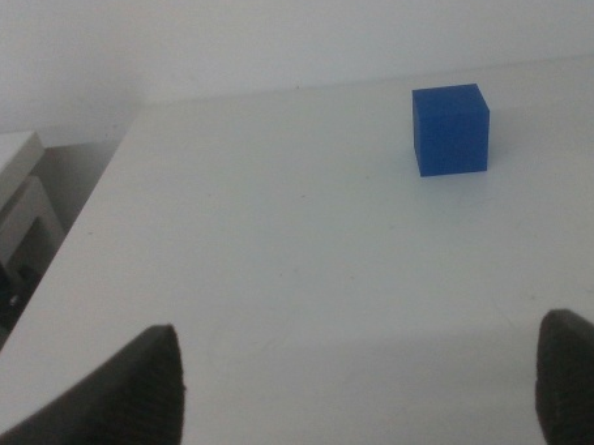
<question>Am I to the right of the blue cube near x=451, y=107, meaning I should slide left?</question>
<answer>No</answer>
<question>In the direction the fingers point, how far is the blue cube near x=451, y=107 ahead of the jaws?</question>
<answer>32.2 cm</answer>
